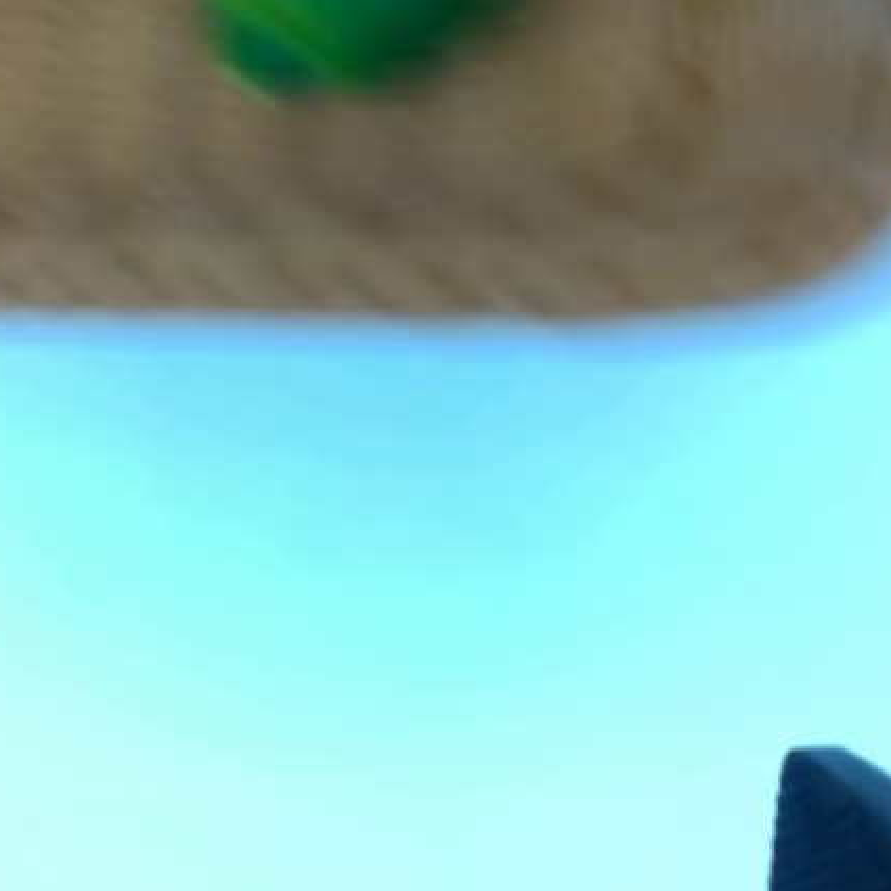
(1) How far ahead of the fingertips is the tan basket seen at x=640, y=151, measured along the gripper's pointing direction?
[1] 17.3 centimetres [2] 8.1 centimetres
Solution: [1] 17.3 centimetres
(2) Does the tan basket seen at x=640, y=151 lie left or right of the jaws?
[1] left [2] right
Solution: [2] right
